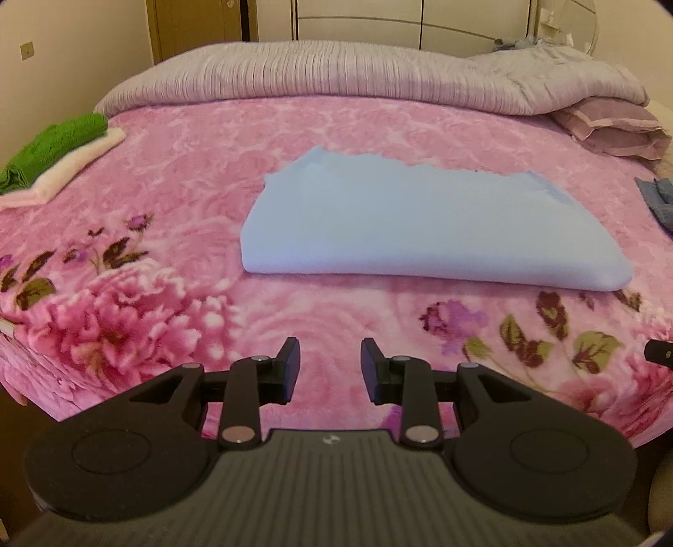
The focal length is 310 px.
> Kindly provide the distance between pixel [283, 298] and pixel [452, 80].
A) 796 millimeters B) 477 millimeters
A
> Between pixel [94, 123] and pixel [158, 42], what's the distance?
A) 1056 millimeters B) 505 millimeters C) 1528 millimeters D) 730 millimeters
C
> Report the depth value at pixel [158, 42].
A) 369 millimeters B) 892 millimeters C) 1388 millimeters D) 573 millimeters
C
